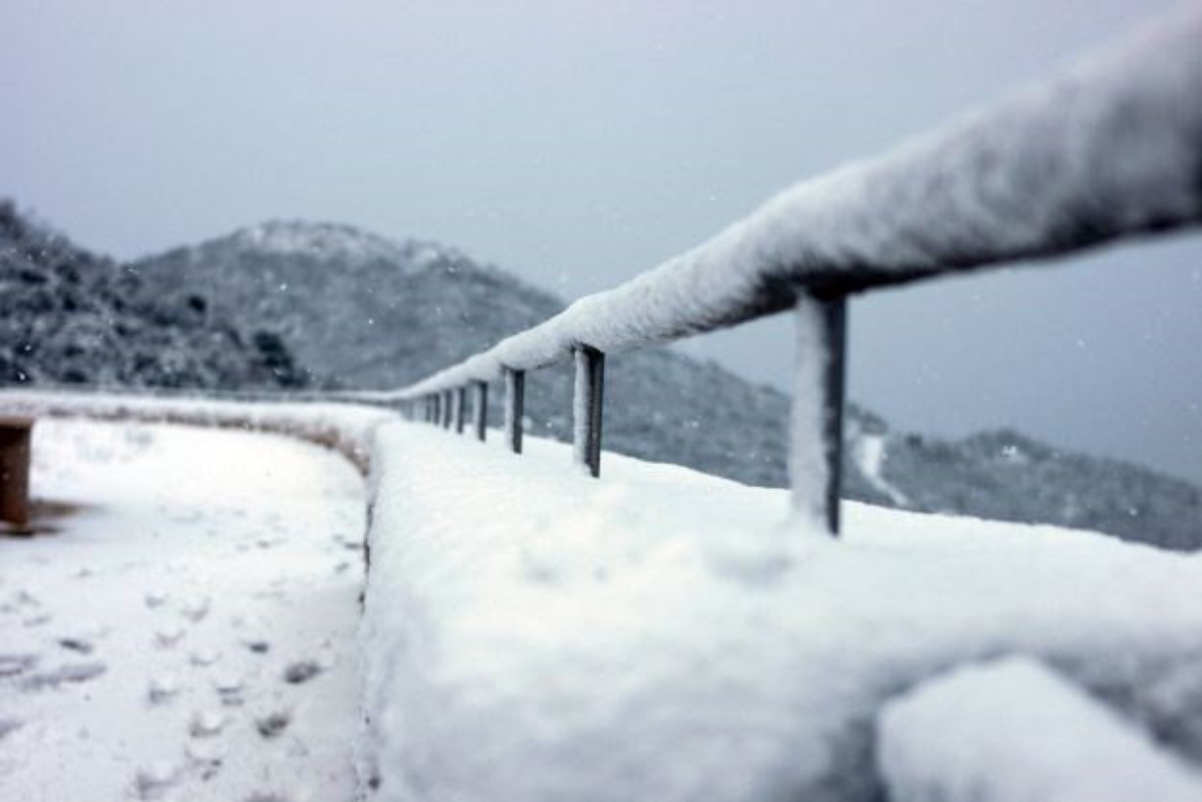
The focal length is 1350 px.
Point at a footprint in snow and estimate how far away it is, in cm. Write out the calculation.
Position in the image: (62, 676)
Edges: (22, 685), (106, 668)
Apparent span = √((106 - 22)² + (685 - 668)²) = 86 px
Actual span ≈ 27.0 cm
Distance = focal length · actual span / apparent span = 1350 · 27.0 / 86 = 423.8 cm
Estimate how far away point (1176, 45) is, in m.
1.550
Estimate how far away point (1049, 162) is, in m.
1.639
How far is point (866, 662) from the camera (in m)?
1.803
